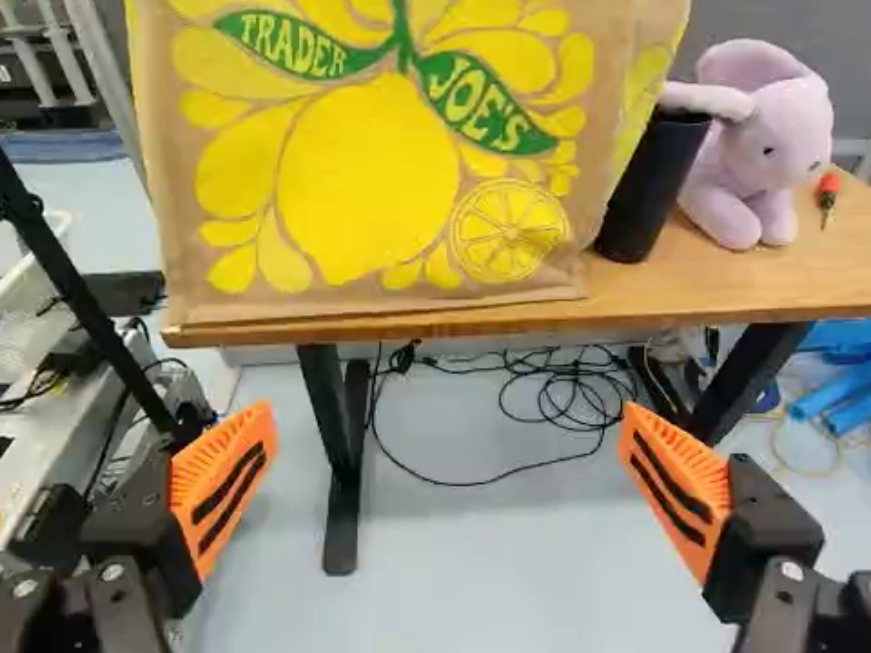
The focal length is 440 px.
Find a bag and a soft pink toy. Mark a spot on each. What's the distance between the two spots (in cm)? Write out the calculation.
Bag: at (378, 146), depth ≈ 41.7 cm
Soft pink toy: at (775, 136), depth ≈ 49.4 cm
Gap across the image ≈ 44.5 cm
Depth gap = 49.4 − 41.7 = 7.7 cm
Straight-line distance = √(gap across the image² + depth gap²) = √(44.5² + 7.7²) = 45.2 cm
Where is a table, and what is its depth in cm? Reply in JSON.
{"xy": [866, 280], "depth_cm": 52.5}
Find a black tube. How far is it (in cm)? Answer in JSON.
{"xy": [652, 189], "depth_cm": 47.0}
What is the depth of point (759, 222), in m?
0.553
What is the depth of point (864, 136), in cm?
107.7
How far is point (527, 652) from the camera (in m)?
0.795
